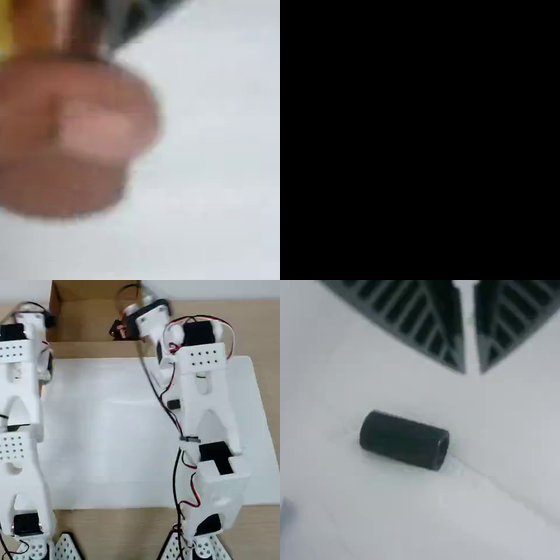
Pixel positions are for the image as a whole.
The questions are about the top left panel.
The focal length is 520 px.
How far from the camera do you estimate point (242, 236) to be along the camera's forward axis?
7.12 inches

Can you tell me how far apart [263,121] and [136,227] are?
53mm

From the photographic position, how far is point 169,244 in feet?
0.59

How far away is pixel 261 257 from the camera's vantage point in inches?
7.27

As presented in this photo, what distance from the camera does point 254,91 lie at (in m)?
0.16

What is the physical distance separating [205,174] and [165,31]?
4.9 cm

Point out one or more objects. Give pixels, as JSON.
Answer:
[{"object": "bolt", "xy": [57, 136]}]

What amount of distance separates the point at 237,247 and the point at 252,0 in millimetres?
81

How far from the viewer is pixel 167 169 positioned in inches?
6.70

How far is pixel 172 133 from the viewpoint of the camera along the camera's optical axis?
166mm

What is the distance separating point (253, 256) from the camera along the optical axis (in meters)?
0.18

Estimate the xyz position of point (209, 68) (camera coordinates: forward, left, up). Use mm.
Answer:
(159, -21, 21)

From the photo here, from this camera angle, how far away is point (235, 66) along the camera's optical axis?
160 mm

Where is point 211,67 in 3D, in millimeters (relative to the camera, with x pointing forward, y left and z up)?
(159, -21, 21)

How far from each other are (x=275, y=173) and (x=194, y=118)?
33 millimetres
